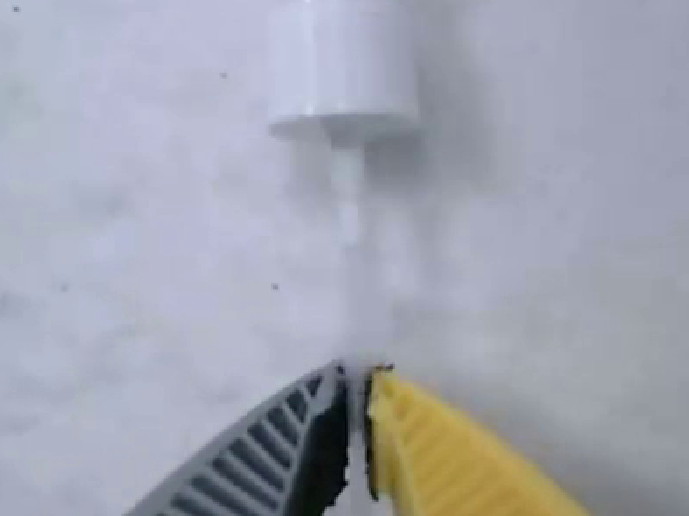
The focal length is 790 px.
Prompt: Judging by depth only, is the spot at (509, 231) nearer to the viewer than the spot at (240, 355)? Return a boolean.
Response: true

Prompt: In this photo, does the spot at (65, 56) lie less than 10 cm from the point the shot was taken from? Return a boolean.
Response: false

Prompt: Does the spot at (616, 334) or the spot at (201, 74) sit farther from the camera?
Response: spot at (201, 74)

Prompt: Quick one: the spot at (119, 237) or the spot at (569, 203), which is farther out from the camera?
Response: spot at (119, 237)

